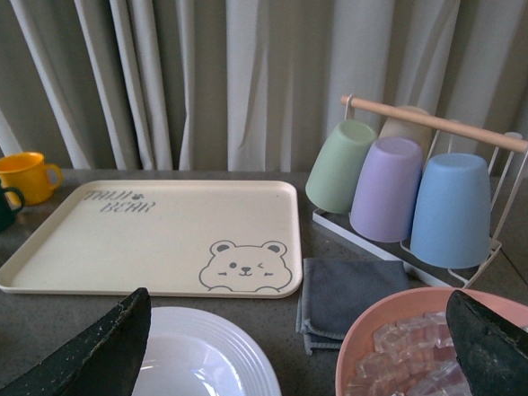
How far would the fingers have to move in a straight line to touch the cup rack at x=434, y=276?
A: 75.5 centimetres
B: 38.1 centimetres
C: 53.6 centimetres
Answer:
B: 38.1 centimetres
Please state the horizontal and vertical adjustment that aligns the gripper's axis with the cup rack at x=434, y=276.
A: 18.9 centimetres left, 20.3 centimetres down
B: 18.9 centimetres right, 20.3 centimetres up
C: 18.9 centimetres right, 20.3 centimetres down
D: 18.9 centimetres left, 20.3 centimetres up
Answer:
C: 18.9 centimetres right, 20.3 centimetres down
